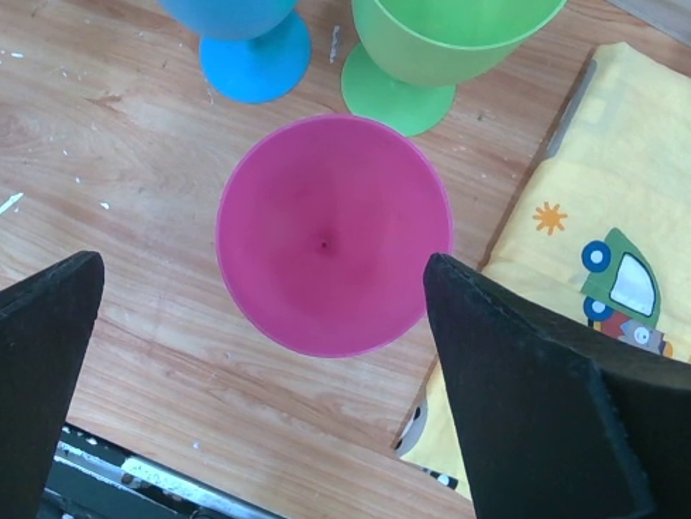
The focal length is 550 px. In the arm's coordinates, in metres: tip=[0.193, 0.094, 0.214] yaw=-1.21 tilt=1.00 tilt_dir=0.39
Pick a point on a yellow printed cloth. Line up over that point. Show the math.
Yellow printed cloth: at (640, 229)
Where the gripper would land: (279, 269)
Gap right in the picture: about 0.215 m
Gap up in the picture: about 0.025 m
Picture right, in the arm's axes = (cos(yaw), sin(yaw)) = (cos(-1.21), sin(-1.21)) = (0.353, -0.936)
Picture up, in the arm's axes = (-sin(yaw), cos(yaw)) = (0.936, 0.353)
Move = gap right * picture right + gap up * picture up = 0.215 * (0.353, -0.936) + 0.025 * (0.936, 0.353) = (0.099, -0.192) m
Goal = tip + move = (0.193, 0.094) + (0.099, -0.192) = (0.292, -0.098) m
Distance to move = sqrt(0.099^2 + (-0.192)^2) = 0.216 m
Lined up before the move (within 0.02 m)? 0.216 >= 0.02, so no
